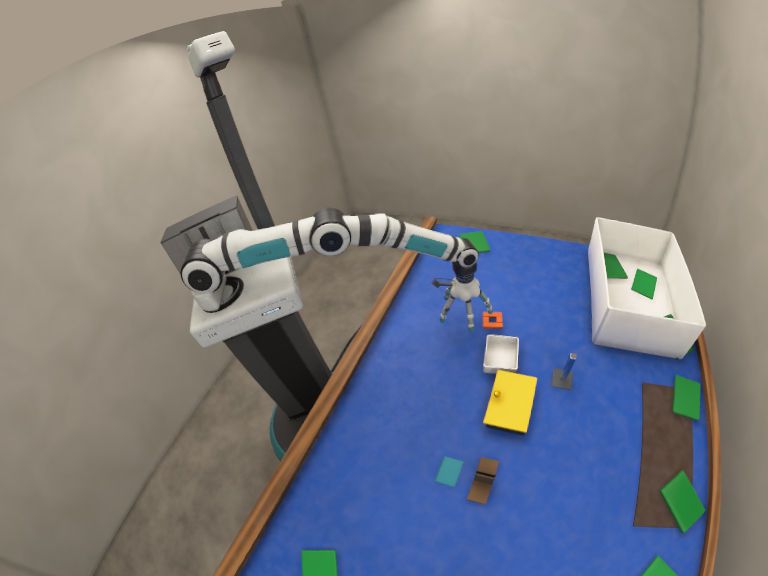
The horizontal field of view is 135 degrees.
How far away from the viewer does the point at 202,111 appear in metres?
1.598

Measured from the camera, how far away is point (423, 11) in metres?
1.744

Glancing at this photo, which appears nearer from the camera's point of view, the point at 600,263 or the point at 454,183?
the point at 600,263

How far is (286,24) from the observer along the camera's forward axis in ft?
6.365

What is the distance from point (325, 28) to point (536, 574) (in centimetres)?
336.5

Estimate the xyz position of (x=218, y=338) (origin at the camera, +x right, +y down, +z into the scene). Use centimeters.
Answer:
(-45.5, 13.9, 81.1)

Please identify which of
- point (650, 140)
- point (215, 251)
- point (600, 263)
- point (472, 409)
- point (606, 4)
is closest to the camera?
point (215, 251)

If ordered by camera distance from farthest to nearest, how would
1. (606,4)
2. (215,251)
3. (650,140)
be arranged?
(650,140), (606,4), (215,251)

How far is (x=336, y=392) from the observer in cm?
101.9

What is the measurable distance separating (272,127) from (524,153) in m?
1.952

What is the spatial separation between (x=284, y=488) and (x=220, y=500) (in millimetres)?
1107

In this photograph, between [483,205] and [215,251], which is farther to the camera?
[483,205]

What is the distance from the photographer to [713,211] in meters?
1.226

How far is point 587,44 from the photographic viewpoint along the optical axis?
1.443 m

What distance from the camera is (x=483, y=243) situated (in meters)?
1.464

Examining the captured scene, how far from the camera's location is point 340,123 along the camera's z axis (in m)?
2.718

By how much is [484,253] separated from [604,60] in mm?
1721

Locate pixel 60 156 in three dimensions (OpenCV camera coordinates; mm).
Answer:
(-1527, -621, 900)

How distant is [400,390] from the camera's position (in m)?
1.017

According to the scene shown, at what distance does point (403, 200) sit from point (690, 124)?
264.9 cm

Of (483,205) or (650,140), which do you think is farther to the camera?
(483,205)

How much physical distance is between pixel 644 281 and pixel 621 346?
1.347 ft

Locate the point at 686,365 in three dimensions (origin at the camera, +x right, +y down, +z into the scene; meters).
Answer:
(1.096, 0.281, 0.796)
